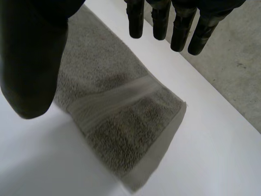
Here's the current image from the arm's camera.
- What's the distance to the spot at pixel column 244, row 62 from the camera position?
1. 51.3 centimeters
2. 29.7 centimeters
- 1. 51.3 centimeters
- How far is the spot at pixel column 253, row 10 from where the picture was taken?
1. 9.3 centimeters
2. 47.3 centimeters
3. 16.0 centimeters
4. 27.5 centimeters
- 2. 47.3 centimeters
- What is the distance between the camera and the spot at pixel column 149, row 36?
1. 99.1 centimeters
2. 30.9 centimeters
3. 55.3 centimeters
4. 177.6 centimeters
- 3. 55.3 centimeters
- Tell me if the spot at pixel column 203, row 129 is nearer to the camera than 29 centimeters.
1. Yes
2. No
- 2. No
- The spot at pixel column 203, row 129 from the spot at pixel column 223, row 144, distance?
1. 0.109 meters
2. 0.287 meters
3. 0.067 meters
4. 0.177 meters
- 3. 0.067 meters
